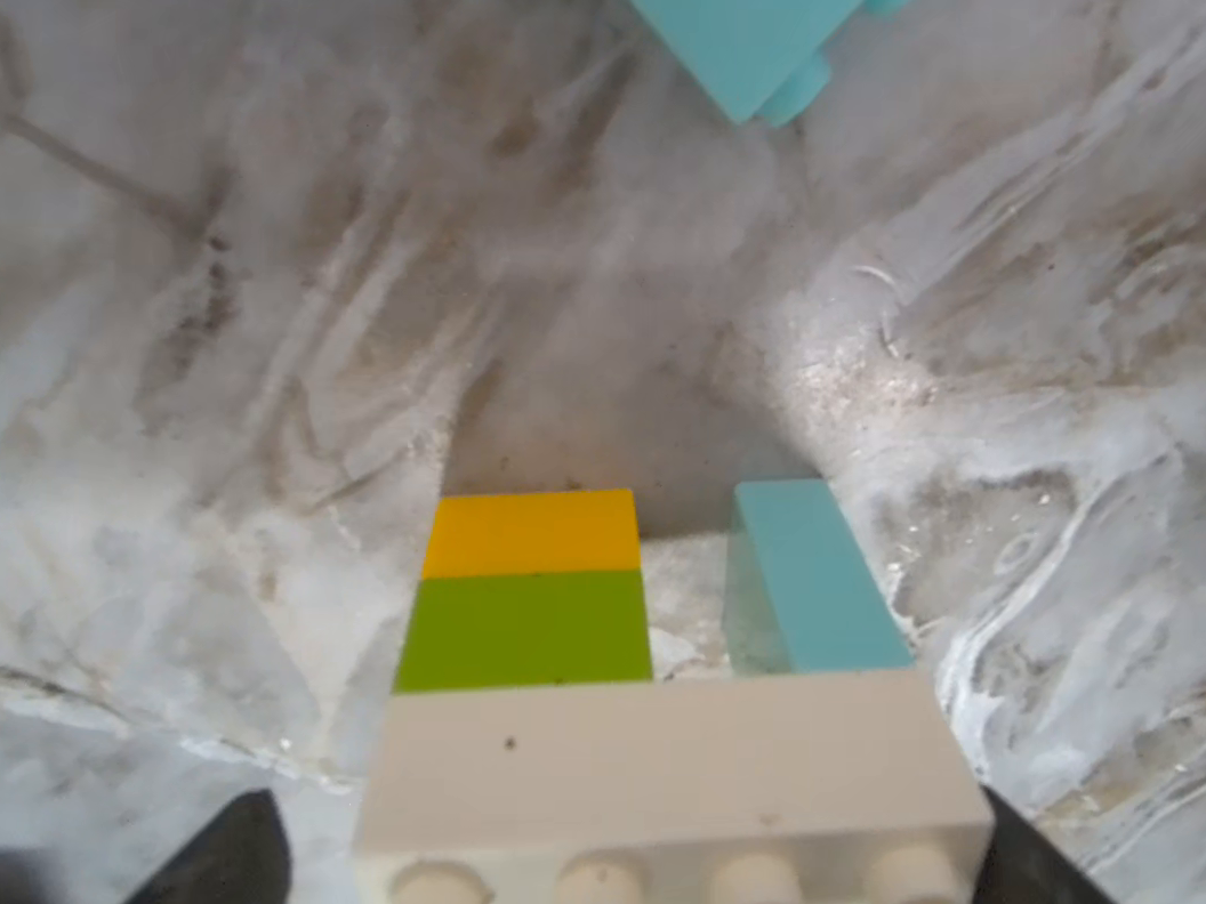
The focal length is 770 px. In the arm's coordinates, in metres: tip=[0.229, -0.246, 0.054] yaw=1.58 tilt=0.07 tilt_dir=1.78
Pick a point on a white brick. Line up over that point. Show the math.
White brick: pixel (670, 772)
Where the gripper would land: (614, 827)
Offset right in the image ≈ 0.006 m
Offset up in the image ≈ 0.017 m
Image right, in the arm's axes = (cos(yaw), sin(yaw)) = (cos(1.58), sin(1.58)) = (-0.009, 1.000)
Image up, in the arm's axes = (-sin(yaw), cos(yaw)) = (-1.000, -0.009)
Move = offset right × image right + offset up × image up = 0.006 × (-0.009, 1.000) + 0.017 × (-1.000, -0.009) = (-0.017, 0.006) m
Target = tip + move = (0.229, -0.246) + (-0.017, 0.006) = (0.212, -0.240) m
Distance to move = √((-0.017)² + 0.006²) = 0.018 m
Lined up before the move (within 0.02 m)? 0.018 < 0.02, so yes
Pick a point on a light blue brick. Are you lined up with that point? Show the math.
Light blue brick: pixel (812, 583)
Where the gripper would land: (614, 827)
Offset right in the image ≈ 0.030 m
Offset up in the image ≈ 0.017 m
Image right, in the arm's axes = (cos(yaw), sin(yaw)) = (cos(1.58), sin(1.58)) = (-0.009, 1.000)
Image up, in the arm's axes = (-sin(yaw), cos(yaw)) = (-1.000, -0.009)
Move = offset right × image right + offset up × image up = 0.030 × (-0.009, 1.000) + 0.017 × (-1.000, -0.009) = (-0.017, 0.030) m
Target = tip + move = (0.229, -0.246) + (-0.017, 0.030) = (0.212, -0.216) m
Distance to move = √((-0.017)² + 0.030²) = 0.034 m
Lined up (within 0.02 m)? 0.034 ≥ 0.02, so no
